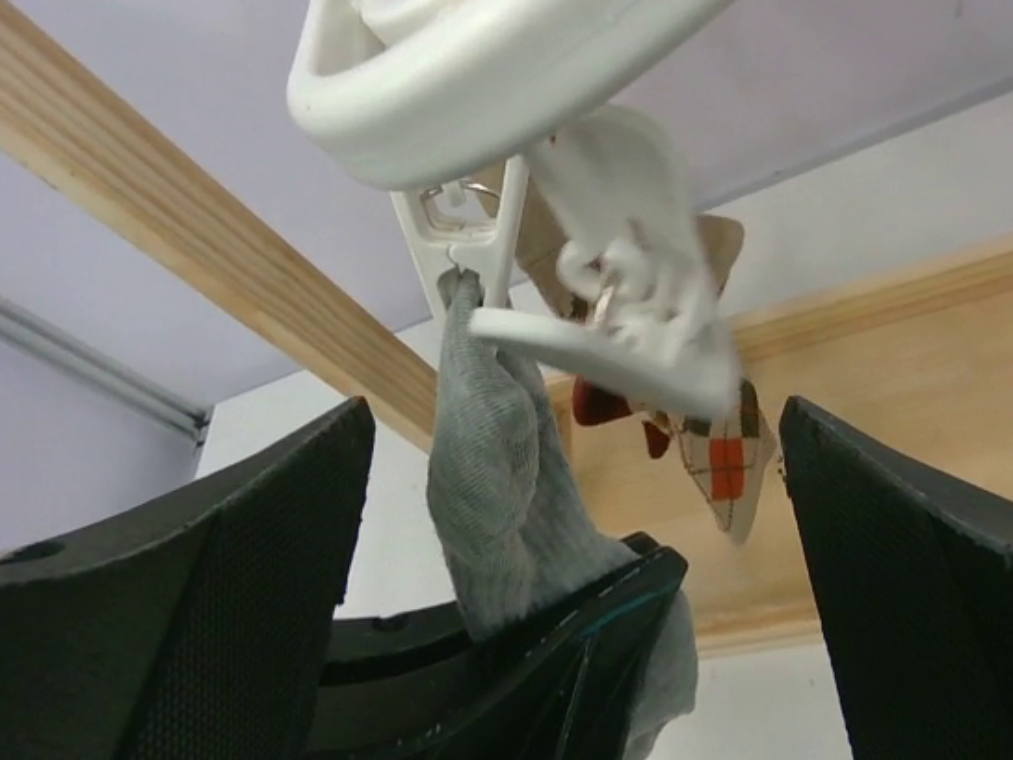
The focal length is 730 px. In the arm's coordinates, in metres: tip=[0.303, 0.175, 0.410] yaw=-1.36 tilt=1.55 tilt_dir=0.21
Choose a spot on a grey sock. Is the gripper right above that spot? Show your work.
Grey sock: at (521, 541)
Going straight down, the gripper lands at: (883, 730)
Offset right in the image ~ -0.026 m
Offset up in the image ~ -0.013 m (measured in the arm's xy plane; from this camera angle, the point appears above the landing spot)
Image right, in the arm's axes = (cos(yaw), sin(yaw)) = (cos(-1.36), sin(-1.36)) = (0.209, -0.978)
Image up, in the arm's axes = (-sin(yaw), cos(yaw)) = (0.978, 0.209)
Move = offset right * image right + offset up * image up = -0.026 * (0.209, -0.978) + (-0.013) * (0.978, 0.209) = (-0.018, 0.023) m
Goal = tip + move = (0.303, 0.175) + (-0.018, 0.023) = (0.285, 0.198) m
Distance to move = sqrt((-0.018)**2 + 0.023**2) = 0.029 m
Lined up (within 0.02 m)? 0.029 >= 0.02, so no
